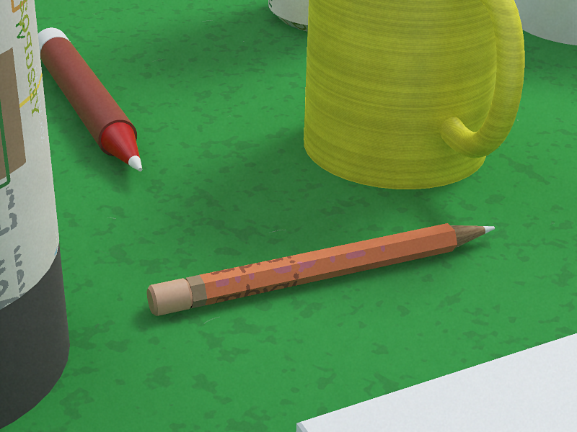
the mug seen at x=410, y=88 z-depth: 40.8 centimetres
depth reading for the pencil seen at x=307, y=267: 36.7 centimetres
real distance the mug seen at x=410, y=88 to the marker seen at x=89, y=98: 14.3 centimetres
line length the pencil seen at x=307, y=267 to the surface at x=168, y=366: 6.4 centimetres
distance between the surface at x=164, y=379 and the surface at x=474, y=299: 11.2 centimetres
